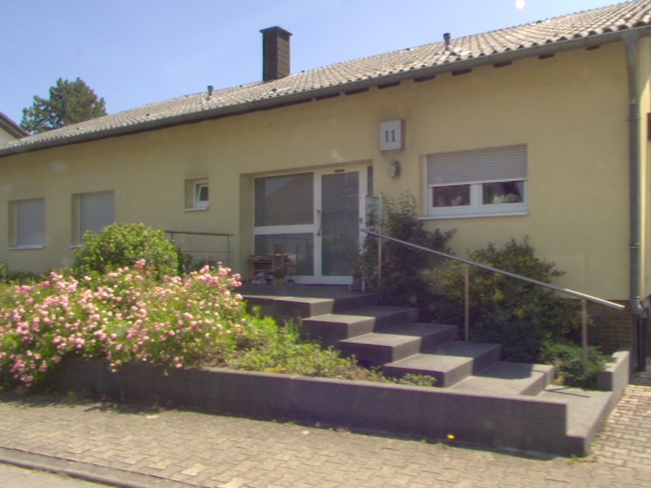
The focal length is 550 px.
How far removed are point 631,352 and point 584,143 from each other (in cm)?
269

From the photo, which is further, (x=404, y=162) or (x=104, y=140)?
(x=104, y=140)

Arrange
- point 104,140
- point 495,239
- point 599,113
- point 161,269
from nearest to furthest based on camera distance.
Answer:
point 599,113 < point 495,239 < point 161,269 < point 104,140

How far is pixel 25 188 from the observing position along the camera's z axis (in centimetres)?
1507

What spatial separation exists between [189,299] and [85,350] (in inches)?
53.8

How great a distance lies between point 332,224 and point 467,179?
8.89ft

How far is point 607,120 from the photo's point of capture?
677 centimetres

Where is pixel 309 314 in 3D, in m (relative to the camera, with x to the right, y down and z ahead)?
(-0.16, 0.77, 6.27)

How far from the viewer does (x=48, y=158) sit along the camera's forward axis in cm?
1445

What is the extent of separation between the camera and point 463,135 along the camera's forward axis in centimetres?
796

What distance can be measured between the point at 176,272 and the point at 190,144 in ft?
13.4

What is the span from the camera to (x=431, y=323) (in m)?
7.19

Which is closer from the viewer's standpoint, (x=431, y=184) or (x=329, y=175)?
(x=431, y=184)

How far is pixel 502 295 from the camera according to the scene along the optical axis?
21.9 feet

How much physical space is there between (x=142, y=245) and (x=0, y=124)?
58.2 ft

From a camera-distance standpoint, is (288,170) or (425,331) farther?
(288,170)

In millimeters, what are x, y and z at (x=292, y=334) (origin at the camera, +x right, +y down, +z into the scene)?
(-352, 960, 6073)

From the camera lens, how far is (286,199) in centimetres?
1057

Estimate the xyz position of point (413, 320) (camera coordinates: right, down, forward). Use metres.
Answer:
(1.15, 0.95, 6.93)

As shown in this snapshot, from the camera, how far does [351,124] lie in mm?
9188

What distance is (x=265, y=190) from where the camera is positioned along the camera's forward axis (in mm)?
10955

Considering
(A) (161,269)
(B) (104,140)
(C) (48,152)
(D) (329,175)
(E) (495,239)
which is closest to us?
(E) (495,239)

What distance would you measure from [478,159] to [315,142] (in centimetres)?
297
